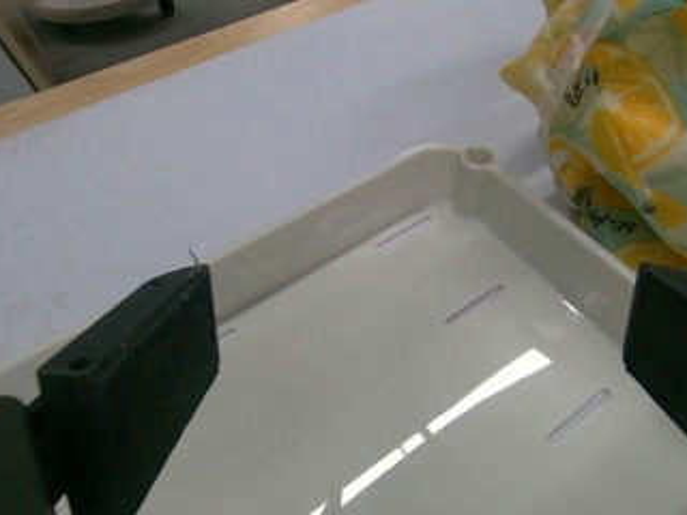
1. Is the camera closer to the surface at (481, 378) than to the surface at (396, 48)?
Yes.
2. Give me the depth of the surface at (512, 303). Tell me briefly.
Around 0.214 m.
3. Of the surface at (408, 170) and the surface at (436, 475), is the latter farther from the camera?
No.
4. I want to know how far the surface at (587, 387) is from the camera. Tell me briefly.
Depth: 0.188 m.
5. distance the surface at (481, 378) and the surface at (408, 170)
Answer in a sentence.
My estimate is 0.105 m.
